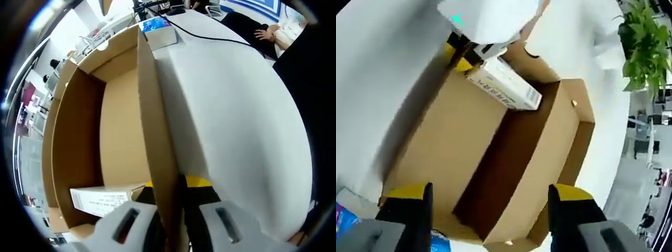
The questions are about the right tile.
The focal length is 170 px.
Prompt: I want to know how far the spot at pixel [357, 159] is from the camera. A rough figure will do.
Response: 181 mm.

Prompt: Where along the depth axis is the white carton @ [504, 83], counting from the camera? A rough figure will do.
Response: 245 mm.

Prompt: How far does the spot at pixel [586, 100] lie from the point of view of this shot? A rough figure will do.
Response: 302 mm.

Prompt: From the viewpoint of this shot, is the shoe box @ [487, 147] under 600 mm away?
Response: Yep.

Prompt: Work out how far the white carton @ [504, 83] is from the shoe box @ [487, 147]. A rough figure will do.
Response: 120 mm.

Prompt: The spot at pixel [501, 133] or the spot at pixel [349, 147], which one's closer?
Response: The spot at pixel [349, 147].

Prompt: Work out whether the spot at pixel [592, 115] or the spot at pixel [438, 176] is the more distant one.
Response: The spot at pixel [592, 115].

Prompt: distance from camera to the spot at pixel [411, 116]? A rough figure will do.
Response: 228 mm.

